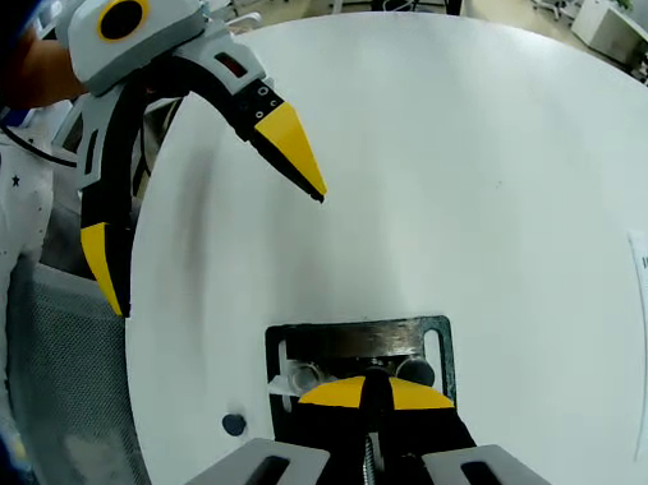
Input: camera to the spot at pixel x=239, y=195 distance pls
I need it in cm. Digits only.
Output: 24.8
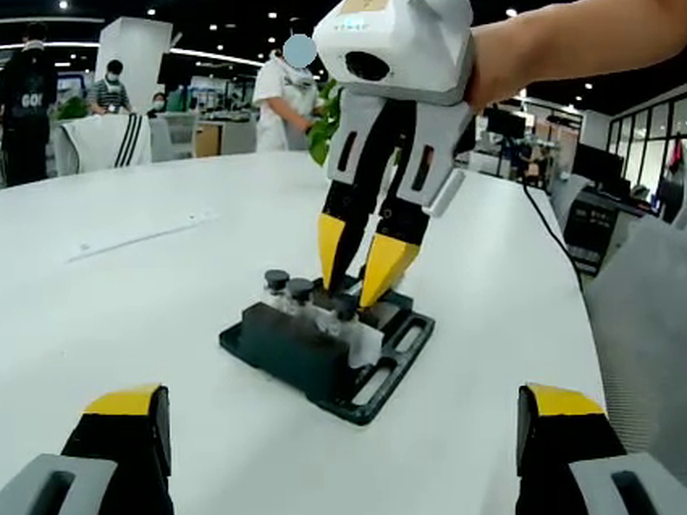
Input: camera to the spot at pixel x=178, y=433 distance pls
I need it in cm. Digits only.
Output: 18.0
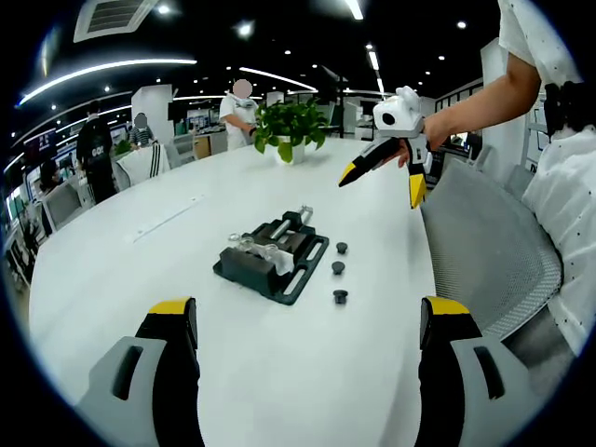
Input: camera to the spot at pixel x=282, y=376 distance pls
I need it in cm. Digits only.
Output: 14.9
